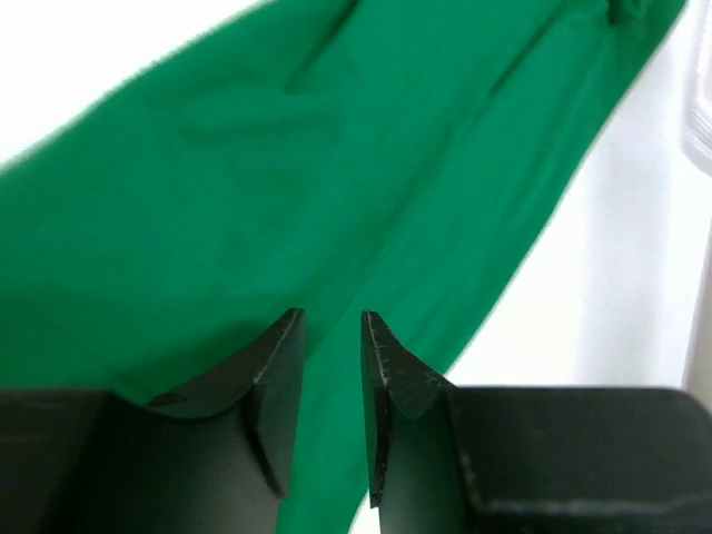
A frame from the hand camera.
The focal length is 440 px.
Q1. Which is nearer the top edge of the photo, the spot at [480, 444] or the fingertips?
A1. The fingertips are nearer the top of the photo than the spot at [480, 444].

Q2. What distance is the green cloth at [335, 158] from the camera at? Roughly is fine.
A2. Estimated at 7 in.

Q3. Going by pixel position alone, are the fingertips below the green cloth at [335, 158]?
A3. Yes.

